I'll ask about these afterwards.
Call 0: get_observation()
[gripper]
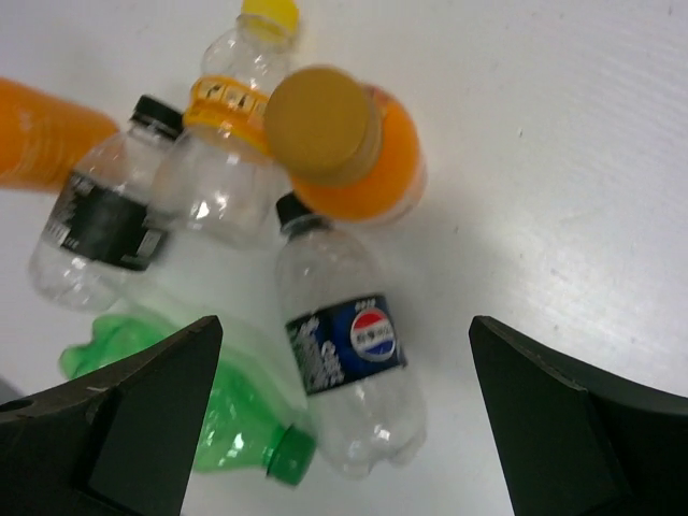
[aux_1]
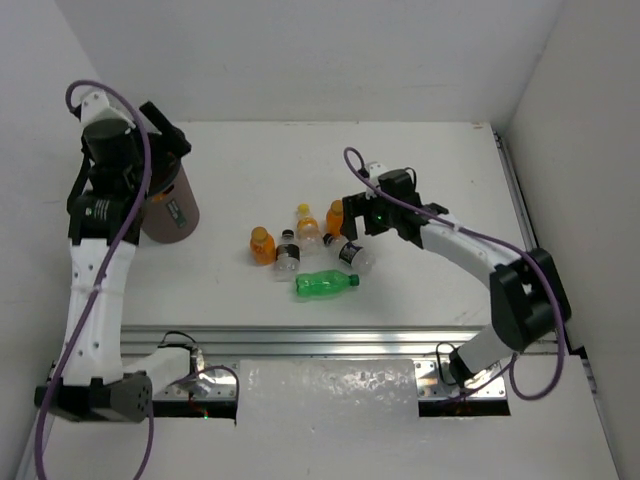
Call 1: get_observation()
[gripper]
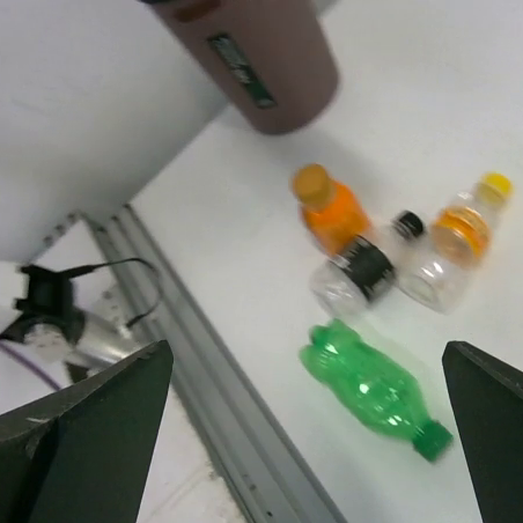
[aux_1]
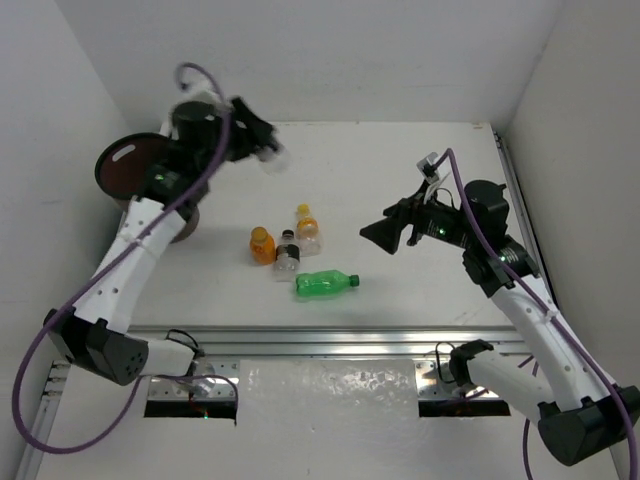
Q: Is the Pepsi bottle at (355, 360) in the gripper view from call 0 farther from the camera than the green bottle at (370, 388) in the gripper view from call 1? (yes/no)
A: No
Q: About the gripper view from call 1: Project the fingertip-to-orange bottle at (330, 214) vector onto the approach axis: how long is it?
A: 0.273 meters
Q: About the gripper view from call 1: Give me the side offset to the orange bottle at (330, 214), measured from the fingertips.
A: 0.022 meters to the right
